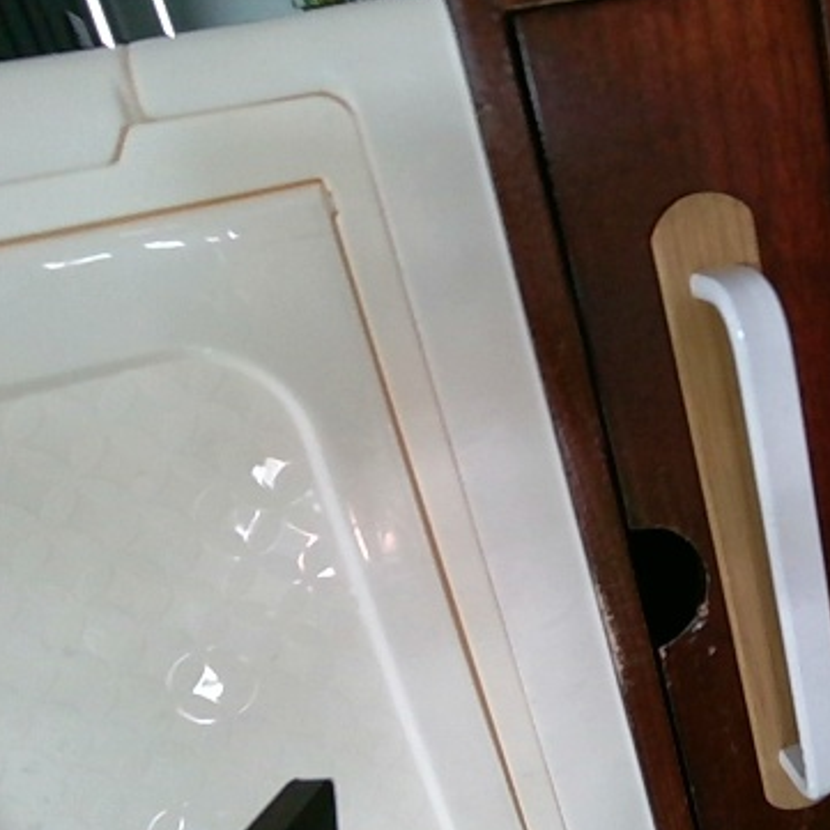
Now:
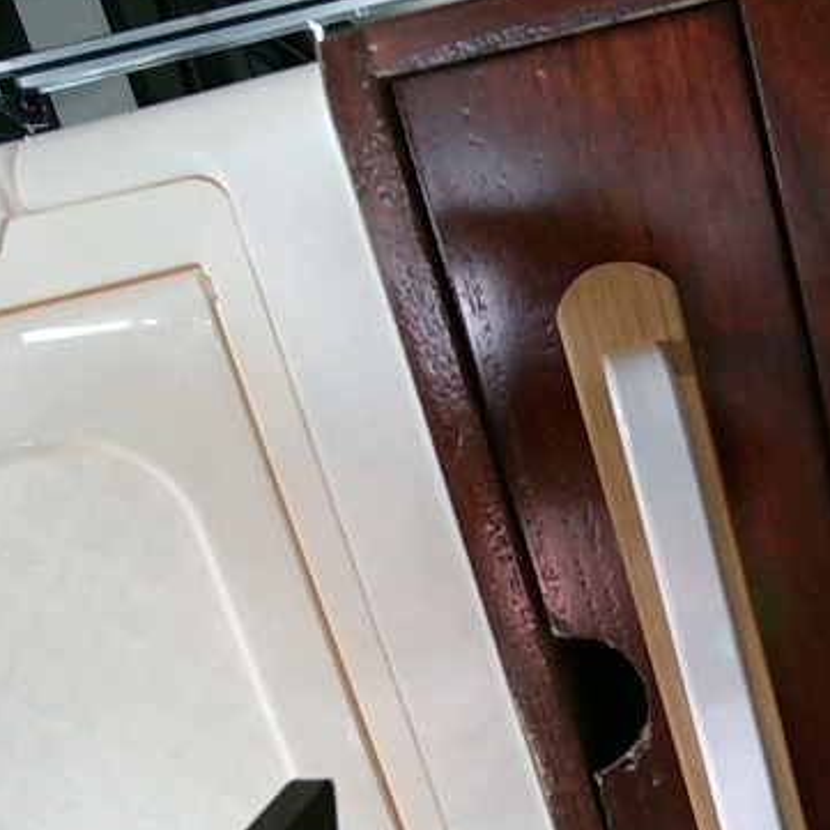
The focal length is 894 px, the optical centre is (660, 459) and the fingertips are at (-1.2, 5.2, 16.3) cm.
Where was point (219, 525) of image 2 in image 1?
[328, 432]
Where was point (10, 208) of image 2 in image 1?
[130, 115]
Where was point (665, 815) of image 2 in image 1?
[716, 680]
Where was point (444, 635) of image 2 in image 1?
[535, 530]
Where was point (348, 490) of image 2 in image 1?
[454, 397]
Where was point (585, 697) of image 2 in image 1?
[647, 582]
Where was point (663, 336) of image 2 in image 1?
[740, 259]
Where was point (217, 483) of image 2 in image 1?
[328, 391]
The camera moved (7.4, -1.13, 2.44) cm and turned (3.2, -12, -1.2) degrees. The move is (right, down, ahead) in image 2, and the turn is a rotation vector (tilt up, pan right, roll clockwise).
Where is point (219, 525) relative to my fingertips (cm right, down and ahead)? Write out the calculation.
Same point in image 1: (328, 432)
Lens distortion: small
Without the rotation = (328, 432) rotated by (-3.2, 12, 1.2) degrees = (529, 478)
Disparity in x = 529 - 219 = 310 px
Pixels from centre = 529 - 660 = -131 px
Depth = (focal length * move right - pixels from centre * move ahead) / disparity = (894 * 7.4 - (-131) * 2.44) / 310 = (6615.6 - (-319.64)) / 310 = 6935.24 / 310 = 22.4 cm
Right of the camera = (x - centre x) * depth / focal length = (219 - 660) * 22.4 / 894 = -11.0 cm
Down from the camera = (y - centre y) * depth / focal length = (525 - 459) * 22.4 / 894 = 1.7 cm
Offset = (right, down, depth) - fingertips = (-11.0, 1.7, 22.4) - (-1.2, 5.2, 16.3) = (-9.8, -3.5, 6.1) cm
Between the fingers? no
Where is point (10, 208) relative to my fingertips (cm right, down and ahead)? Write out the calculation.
Same point in image 1: (130, 115)
Lens distortion: small
Without the rotation = (130, 115) rotated by (-3.2, 12, 1.2) degrees = (371, 191)
Disparity in x = 371 - 10 = 361 px
Pixels from centre = 371 - 660 = -289 px
Depth = (focal length * move right - pixels from centre * move ahead) / disparity = (894 * 7.4 - (-289) * 2.44) / 361 = (6615.6 - (-705.16)) / 361 = 7320.76 / 361 = 20.3 cm
Right of the camera ~ -14.9 cm
Down from the camera ~ -5.8 cm
Offset = (right, down, depth) - fingertips = (-14.9, -5.8, 20.3) - (-1.2, 5.2, 16.3) = (-13.7, -11.0, 4.0) cm
Between the fingers? no
